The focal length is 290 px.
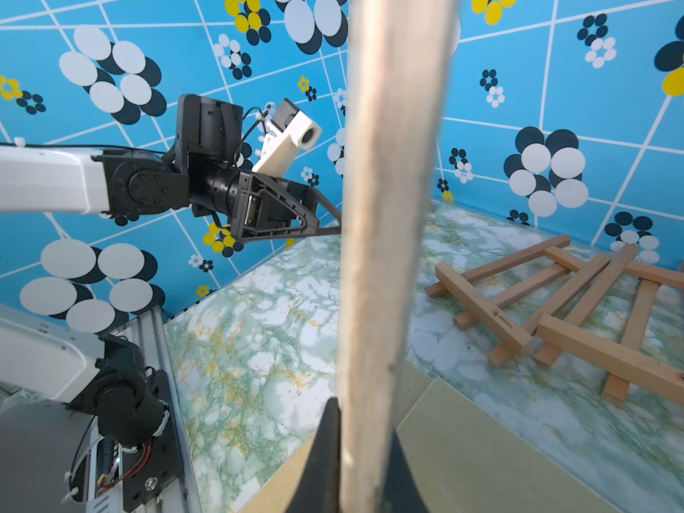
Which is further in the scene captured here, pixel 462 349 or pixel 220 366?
pixel 220 366

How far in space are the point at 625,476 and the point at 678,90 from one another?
1.526 feet

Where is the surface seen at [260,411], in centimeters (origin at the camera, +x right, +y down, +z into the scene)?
(-12.1, 21.4, 43.0)

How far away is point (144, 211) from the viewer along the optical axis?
0.315m

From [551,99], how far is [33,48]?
0.867 metres

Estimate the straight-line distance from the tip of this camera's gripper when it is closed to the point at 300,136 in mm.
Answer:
283

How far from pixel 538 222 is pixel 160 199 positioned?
69.6 cm

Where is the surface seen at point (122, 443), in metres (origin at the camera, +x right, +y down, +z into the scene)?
(-0.306, 0.244, 0.407)

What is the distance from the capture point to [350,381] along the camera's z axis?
6.6cm

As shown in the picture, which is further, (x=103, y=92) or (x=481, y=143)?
(x=481, y=143)

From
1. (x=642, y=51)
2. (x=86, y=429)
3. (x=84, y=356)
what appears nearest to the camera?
(x=84, y=356)

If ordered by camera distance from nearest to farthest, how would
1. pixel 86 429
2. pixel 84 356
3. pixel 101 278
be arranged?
pixel 84 356 → pixel 86 429 → pixel 101 278

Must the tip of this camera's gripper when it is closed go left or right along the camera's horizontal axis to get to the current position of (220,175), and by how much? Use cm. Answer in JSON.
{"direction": "left", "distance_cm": 14.3}

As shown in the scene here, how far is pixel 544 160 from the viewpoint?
0.557 metres

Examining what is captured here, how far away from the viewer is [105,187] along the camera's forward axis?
290 millimetres

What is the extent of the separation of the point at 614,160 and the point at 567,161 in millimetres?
66

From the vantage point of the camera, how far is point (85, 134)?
524 millimetres

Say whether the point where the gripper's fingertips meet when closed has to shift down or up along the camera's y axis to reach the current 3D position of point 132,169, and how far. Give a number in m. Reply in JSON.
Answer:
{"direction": "up", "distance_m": 0.133}

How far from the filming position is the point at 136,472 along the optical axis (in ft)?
1.282

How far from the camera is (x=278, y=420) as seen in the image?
414 mm

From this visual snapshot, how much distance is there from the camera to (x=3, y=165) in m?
0.250

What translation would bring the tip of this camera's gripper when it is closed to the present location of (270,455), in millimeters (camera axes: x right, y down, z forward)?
(-95, 195, 284)

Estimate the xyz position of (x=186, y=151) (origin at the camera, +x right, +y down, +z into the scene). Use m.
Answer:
(-0.177, -0.112, 0.326)

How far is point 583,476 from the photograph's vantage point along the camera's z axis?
30.0 cm

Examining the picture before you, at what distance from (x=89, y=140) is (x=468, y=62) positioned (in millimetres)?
753

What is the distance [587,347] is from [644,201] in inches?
11.49

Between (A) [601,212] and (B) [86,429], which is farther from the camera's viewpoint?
(A) [601,212]
